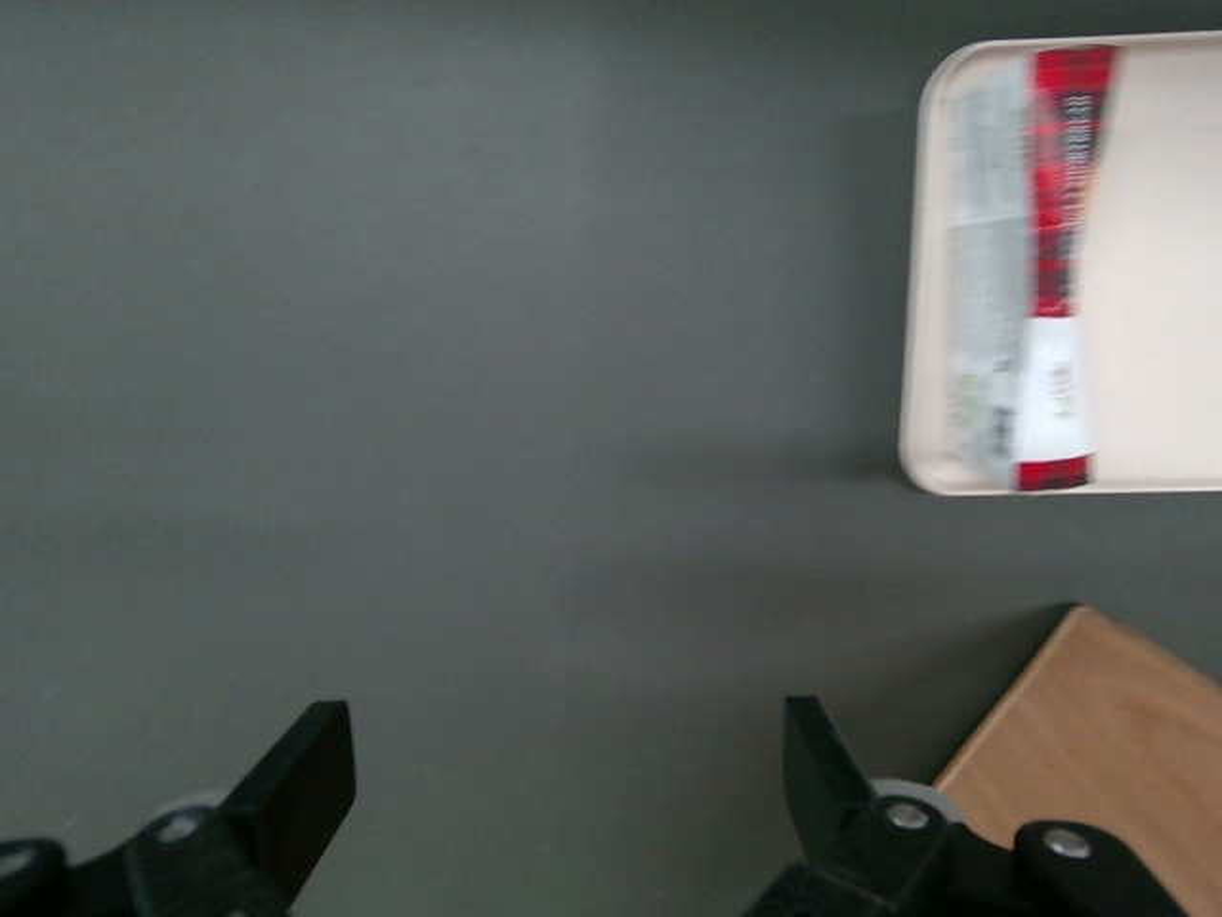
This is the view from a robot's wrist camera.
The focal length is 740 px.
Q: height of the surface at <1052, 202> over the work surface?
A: It's 6.4 cm up.
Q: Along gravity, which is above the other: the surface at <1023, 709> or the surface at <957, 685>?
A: It's the surface at <1023, 709>.
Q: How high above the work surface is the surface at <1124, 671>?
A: Its height is 7.0 cm.
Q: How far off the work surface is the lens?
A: It's 48.0 cm up.
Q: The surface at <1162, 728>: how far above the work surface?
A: It's 11.4 cm up.
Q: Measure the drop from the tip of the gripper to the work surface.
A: I'd estimate 33.5 cm.
